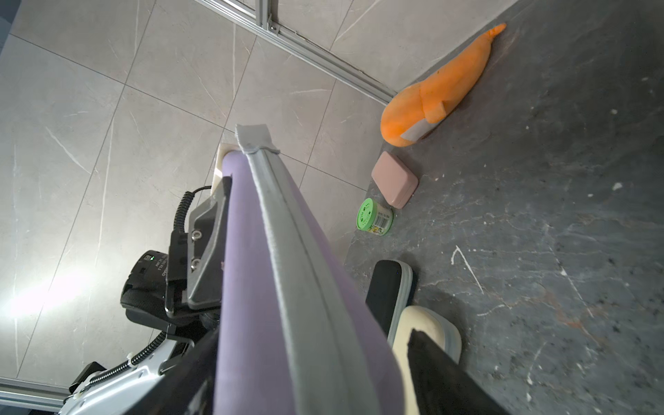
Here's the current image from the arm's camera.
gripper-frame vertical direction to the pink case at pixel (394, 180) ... down
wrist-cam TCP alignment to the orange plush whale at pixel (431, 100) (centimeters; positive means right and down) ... [18.5, -6.4]
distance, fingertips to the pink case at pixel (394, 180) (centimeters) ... 42.8
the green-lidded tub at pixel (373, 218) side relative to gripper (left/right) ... right
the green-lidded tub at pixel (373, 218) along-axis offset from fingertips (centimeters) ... 35.6
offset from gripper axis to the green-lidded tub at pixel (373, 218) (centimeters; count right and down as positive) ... [10.7, 14.2]
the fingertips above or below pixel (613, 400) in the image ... above
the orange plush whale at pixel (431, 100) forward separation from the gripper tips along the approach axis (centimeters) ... 36.5
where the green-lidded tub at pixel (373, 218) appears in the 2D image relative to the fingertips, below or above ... above
